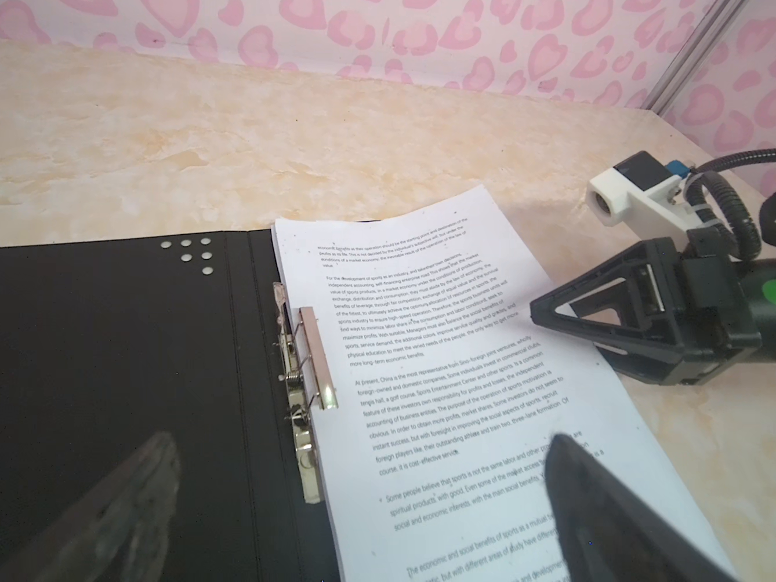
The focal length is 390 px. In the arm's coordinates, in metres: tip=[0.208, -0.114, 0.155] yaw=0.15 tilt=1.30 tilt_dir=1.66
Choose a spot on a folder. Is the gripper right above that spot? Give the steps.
Folder: at (6, 366)
Going straight down, the gripper lands at: (290, 573)
Gap right in the picture ~ -0.175 m
Gap up in the picture ~ 0.086 m
Picture right, in the arm's axes = (cos(yaw), sin(yaw)) = (cos(0.15), sin(0.15)) = (0.989, 0.149)
Picture up, in the arm's axes = (-sin(yaw), cos(yaw)) = (-0.149, 0.989)
Move = gap right * picture right + gap up * picture up = -0.175 * (0.989, 0.149) + 0.086 * (-0.149, 0.989) = (-0.186, 0.059) m
Target = tip + move = (0.208, -0.114) + (-0.186, 0.059) = (0.022, -0.055) m
Distance to move = sqrt((-0.186)**2 + 0.059**2) = 0.195 m
Lined up (within 0.02 m)? 0.195 >= 0.02, so no
